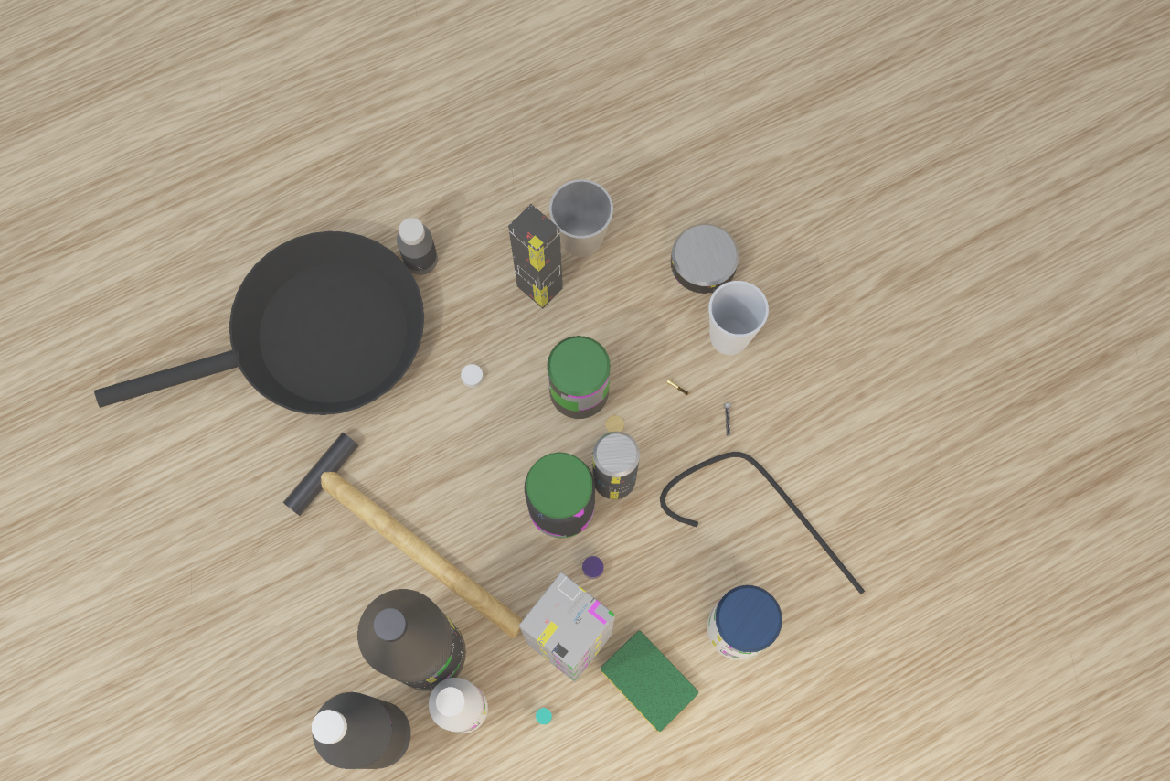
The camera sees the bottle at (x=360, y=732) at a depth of 1.27 m.
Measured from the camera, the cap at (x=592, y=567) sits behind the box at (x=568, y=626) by 0.22 m.
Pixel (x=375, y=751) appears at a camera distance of 1.30 m.
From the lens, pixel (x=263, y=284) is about 1.62 m away.
